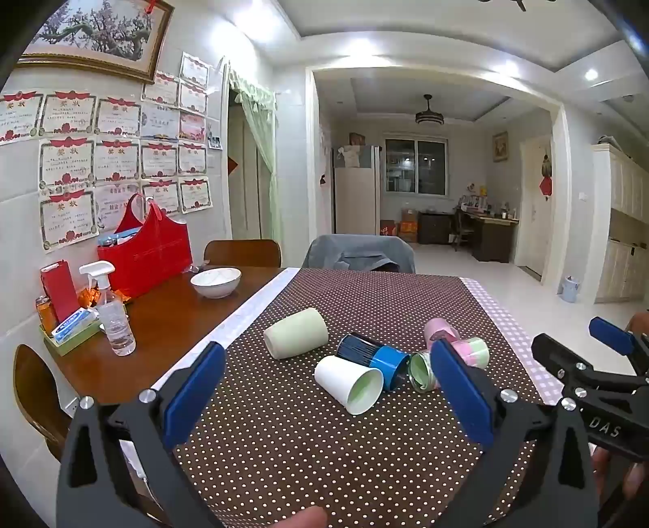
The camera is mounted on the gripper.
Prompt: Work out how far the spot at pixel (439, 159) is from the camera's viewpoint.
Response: 436.6 cm

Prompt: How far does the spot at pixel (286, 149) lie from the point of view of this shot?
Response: 229.3 cm

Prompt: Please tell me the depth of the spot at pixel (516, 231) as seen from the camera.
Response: 316.4 cm

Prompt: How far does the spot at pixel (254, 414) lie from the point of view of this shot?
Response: 30.8 cm

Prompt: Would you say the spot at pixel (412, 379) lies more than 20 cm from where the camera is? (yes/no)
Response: Yes

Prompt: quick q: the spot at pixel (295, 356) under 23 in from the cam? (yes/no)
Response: Yes

